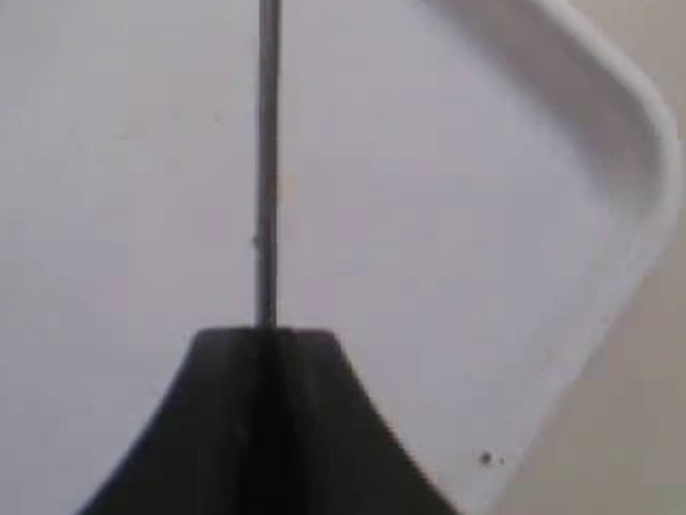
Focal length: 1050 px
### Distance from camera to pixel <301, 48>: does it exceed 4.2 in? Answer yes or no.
Yes.

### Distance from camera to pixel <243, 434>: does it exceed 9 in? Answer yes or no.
No.

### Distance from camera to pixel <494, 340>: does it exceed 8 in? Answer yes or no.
Yes.

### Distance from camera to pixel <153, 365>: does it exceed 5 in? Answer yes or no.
Yes.

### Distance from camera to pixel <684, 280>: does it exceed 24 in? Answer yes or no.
No.

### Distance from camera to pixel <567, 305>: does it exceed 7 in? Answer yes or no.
Yes.

